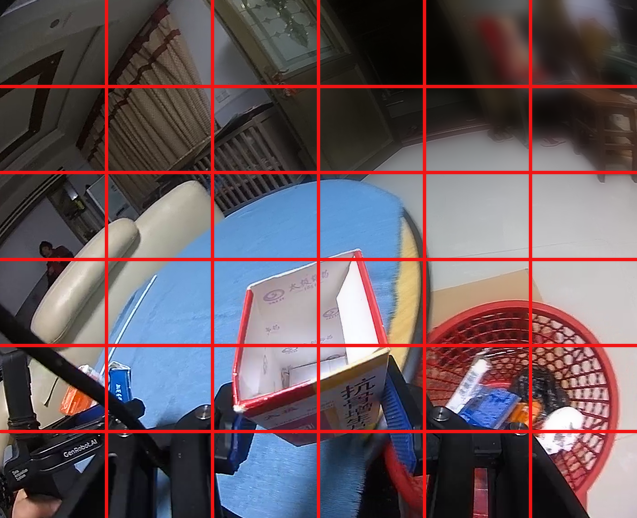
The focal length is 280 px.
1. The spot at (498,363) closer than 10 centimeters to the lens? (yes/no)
no
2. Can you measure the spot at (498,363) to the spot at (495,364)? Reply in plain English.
They're about 0.4 centimeters apart.
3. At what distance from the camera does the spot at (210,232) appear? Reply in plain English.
79.9 centimeters.
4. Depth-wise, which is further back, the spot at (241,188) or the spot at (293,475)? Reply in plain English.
The spot at (241,188) is the farther one.
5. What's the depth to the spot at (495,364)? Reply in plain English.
The depth is 27.8 centimeters.
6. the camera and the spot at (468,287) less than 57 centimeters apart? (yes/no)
yes
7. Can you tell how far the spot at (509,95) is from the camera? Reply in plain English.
It's 157.4 centimeters away.
